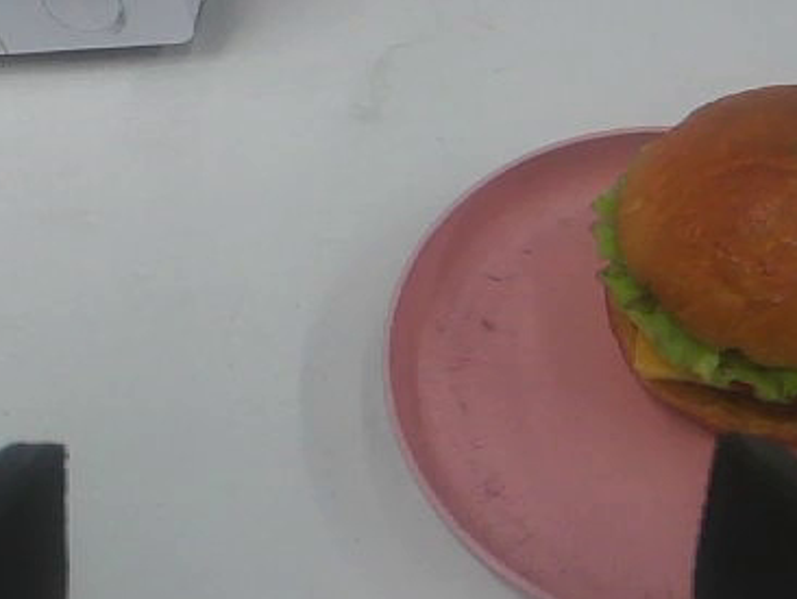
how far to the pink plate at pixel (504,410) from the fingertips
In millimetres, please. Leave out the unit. 279
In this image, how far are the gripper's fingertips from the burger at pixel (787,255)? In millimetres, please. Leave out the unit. 230
